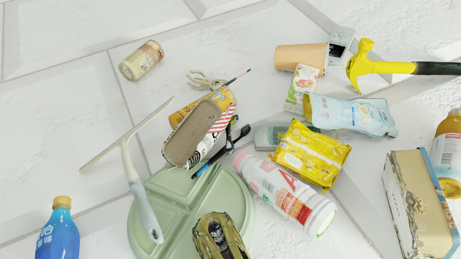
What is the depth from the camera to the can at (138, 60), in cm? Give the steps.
Edge pixels: (122, 76), (161, 46)
True size across the line of sight: about 12.5 cm
Apparent size = sqrt((161 - 122)^2 + (76 - 46)^2) = 49 px
Focal length: about 330 px
Depth = focal length * true size / apparent size = 330 * 12.5 / 49 = 84.2 cm
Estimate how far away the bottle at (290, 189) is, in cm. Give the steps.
Edge pixels: (233, 159), (330, 225)
True size across the line of sight: about 20.3 cm
Apparent size = sqrt((330 - 233)^2 + (225 - 159)^2) = 117 px
Depth = focal length * true size / apparent size = 330 * 20.3 / 117 = 57.3 cm
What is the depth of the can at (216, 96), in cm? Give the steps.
Edge pixels: (171, 127), (232, 93)
True size across the line of sight: about 15.0 cm
Apparent size = sqrt((232 - 171)^2 + (127 - 93)^2) = 70 px
Depth = focal length * true size / apparent size = 330 * 15.0 / 70 = 70.7 cm
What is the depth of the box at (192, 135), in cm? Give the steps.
Edge pixels: (232, 102), (178, 167)
True size across the line of sight: about 16.0 cm
Apparent size = sqrt((232 - 178)^2 + (167 - 102)^2) = 85 px
Depth = focal length * true size / apparent size = 330 * 16.0 / 85 = 62.1 cm
